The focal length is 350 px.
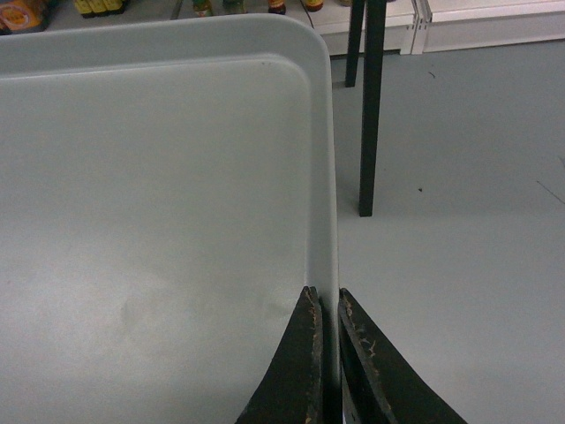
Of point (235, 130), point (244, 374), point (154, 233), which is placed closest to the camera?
point (244, 374)

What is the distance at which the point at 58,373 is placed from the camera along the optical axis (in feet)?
0.33

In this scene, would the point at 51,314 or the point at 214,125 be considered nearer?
the point at 51,314

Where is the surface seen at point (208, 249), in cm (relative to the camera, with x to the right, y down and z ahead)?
(-2.6, 1.1, 11.6)

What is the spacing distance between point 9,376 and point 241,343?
0.219 ft

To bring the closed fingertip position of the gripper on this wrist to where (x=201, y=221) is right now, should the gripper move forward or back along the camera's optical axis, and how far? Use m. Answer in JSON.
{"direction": "forward", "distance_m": 0.020}

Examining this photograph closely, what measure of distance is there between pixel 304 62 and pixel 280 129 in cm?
3.4

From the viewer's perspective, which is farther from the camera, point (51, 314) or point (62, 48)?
point (62, 48)

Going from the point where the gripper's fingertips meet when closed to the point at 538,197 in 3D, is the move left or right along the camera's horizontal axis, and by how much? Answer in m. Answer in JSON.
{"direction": "right", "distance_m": 0.722}

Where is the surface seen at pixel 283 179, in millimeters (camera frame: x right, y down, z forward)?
(-2, -14, 129)

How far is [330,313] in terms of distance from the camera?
0.289ft

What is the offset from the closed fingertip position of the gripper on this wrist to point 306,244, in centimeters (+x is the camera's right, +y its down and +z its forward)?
(-0.3, -1.4, 1.4)

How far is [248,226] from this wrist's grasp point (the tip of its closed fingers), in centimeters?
3.5

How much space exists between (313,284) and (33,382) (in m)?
0.09

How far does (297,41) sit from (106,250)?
0.360 feet

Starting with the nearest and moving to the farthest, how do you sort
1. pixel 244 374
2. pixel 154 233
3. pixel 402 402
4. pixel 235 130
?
pixel 402 402 < pixel 244 374 < pixel 154 233 < pixel 235 130

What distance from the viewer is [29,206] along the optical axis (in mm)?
129

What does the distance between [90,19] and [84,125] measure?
165.3 centimetres

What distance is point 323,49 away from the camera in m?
0.13

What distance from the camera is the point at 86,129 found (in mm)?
146

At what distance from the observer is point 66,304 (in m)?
0.11

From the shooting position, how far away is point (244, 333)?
10.2cm

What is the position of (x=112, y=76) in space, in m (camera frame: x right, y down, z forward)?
(-0.080, -0.064, 0.160)

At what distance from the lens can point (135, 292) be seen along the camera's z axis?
0.356 feet

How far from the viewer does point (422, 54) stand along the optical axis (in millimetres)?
1371

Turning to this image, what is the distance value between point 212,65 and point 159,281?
9.9 cm

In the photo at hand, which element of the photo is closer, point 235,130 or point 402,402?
point 402,402
